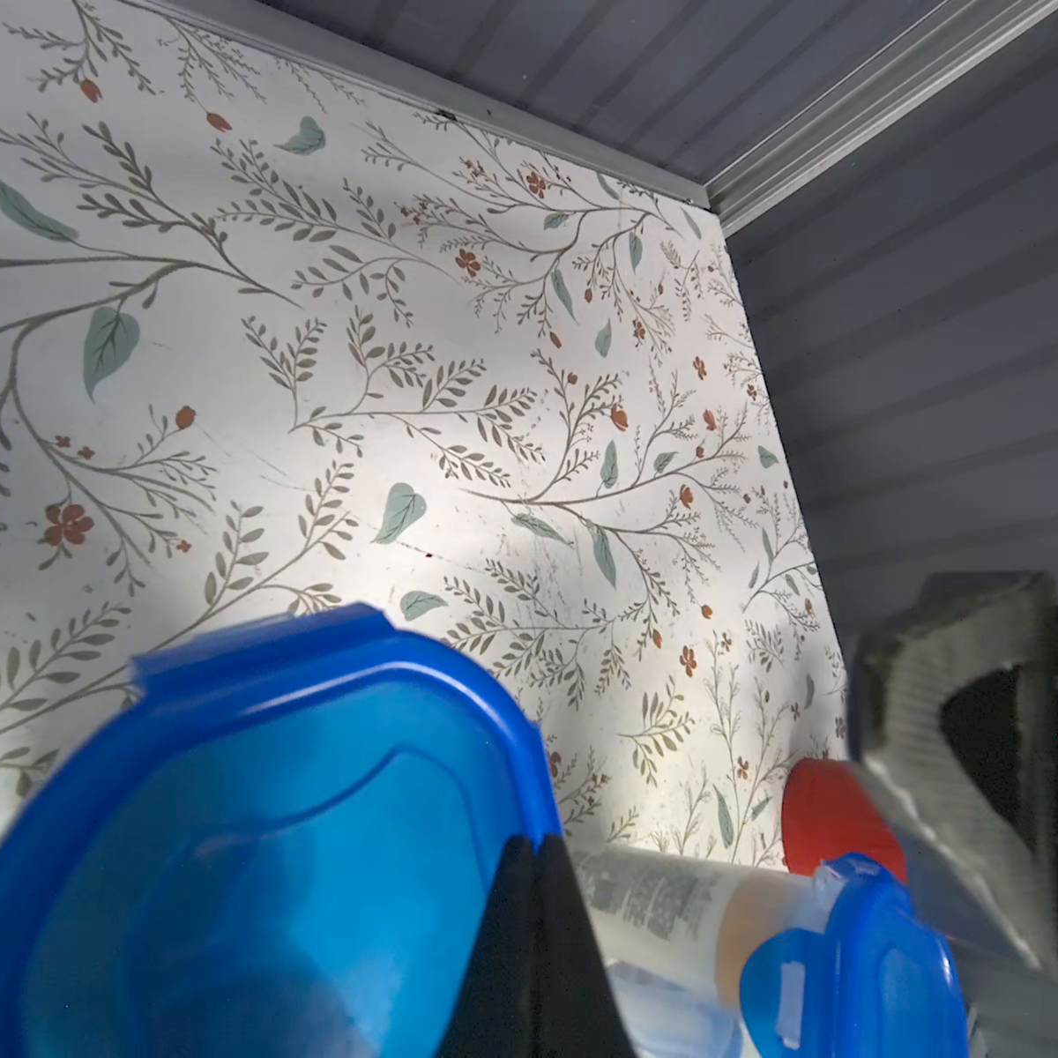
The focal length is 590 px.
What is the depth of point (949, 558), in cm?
49.1
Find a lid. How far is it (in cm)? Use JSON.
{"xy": [273, 897], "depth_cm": 8.8}
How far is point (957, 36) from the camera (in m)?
0.43
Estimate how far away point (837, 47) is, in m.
0.43
